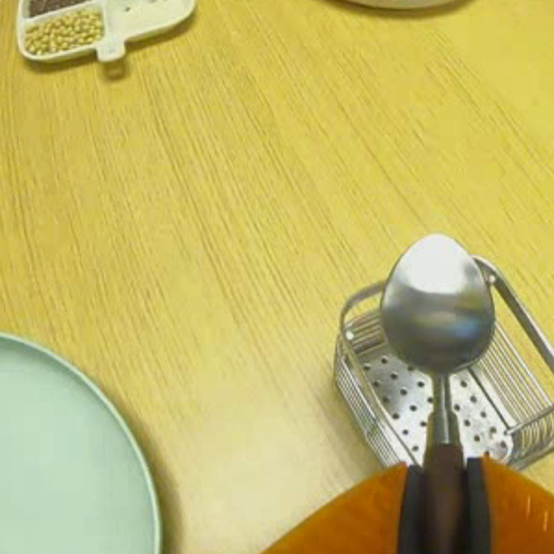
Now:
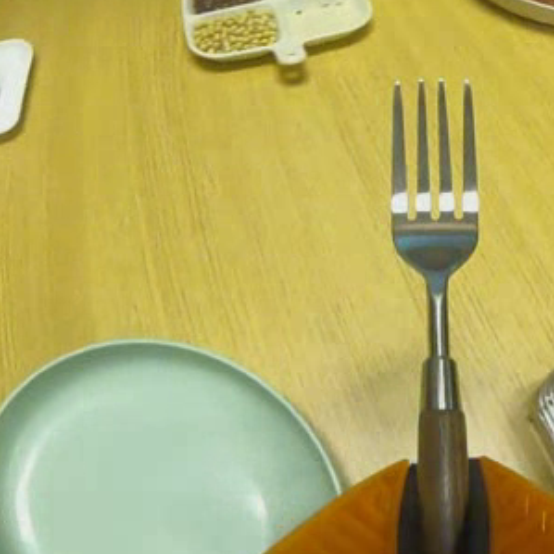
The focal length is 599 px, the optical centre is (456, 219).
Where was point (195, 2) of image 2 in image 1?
[30, 6]
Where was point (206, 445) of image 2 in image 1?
[30, 433]
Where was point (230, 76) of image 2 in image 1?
[57, 76]
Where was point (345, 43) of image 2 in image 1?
[167, 37]
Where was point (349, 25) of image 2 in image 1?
[171, 18]
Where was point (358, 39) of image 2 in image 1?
[180, 32]
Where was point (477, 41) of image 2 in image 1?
[298, 27]
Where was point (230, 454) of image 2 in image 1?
[52, 441]
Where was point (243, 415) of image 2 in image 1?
[59, 402]
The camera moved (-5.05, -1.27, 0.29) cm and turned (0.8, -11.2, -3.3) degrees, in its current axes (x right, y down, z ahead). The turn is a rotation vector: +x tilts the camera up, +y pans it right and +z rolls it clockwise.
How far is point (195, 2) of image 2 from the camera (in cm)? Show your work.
In image 1: (30, 6)
Lens distortion: too large to triangulate
Estimated depth ~ 46.8 cm
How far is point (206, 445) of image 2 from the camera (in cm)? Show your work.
In image 1: (30, 433)
Lens distortion: too large to triangulate
Estimated depth ~ 25.9 cm
